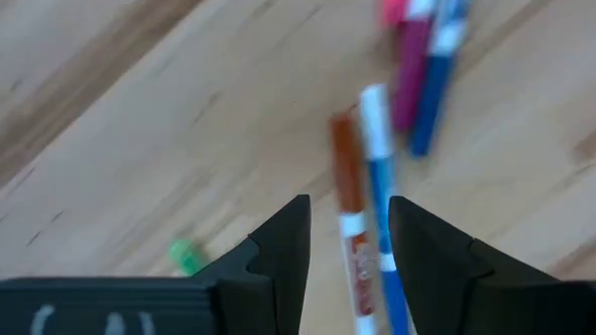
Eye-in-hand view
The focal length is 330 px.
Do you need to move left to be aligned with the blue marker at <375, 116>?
no
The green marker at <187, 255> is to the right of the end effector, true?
no
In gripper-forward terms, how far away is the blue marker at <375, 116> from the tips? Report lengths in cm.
4.5 centimeters
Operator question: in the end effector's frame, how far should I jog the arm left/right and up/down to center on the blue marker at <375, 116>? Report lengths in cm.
1.2 centimeters to the right, 2.3 centimeters up
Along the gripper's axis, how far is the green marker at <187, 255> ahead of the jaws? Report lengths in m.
0.037 meters
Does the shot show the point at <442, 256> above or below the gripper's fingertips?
below
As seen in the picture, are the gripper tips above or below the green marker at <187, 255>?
above
